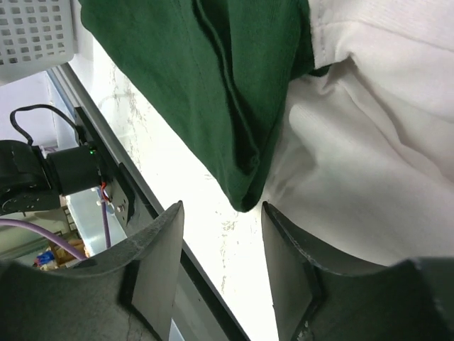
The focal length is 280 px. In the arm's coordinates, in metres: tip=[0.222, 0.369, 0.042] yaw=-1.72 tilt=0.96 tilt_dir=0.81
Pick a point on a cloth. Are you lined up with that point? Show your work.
Cloth: pixel (213, 63)
Going straight down, the gripper lands at: (262, 192)
Gap right in the image ≈ -0.006 m
Gap up in the image ≈ 0.074 m
Image right, in the arm's axes = (cos(yaw), sin(yaw)) = (cos(-1.72), sin(-1.72)) = (-0.149, -0.989)
Image up, in the arm's axes = (-sin(yaw), cos(yaw)) = (0.989, -0.149)
Move = gap right × image right + gap up × image up = -0.006 × (-0.149, -0.989) + 0.074 × (0.989, -0.149) = (0.074, -0.005) m
Goal = tip + move = (0.222, 0.369) + (0.074, -0.005) = (0.296, 0.364) m
Length of the move = √(0.074² + (-0.005)²) = 0.074 m
Lined up (within 0.02 m)? 0.074 ≥ 0.02, so no
